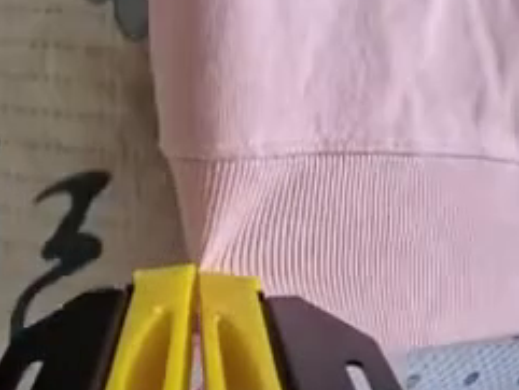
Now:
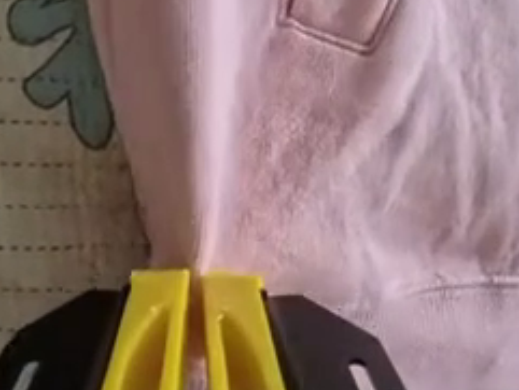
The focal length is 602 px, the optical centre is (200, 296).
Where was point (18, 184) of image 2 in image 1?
[67, 62]
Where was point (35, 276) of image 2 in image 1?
[73, 137]
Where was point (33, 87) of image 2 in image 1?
out of view
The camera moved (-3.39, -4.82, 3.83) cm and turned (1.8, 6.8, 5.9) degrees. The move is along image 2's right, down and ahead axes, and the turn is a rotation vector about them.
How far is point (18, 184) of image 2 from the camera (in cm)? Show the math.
Same point in image 1: (67, 62)
Lens distortion: too large to triangulate
Depth ≈ 21.0 cm
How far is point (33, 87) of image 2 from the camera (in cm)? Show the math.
Same point in image 1: out of view, so can't triangulate
Depth ≈ 20.3 cm
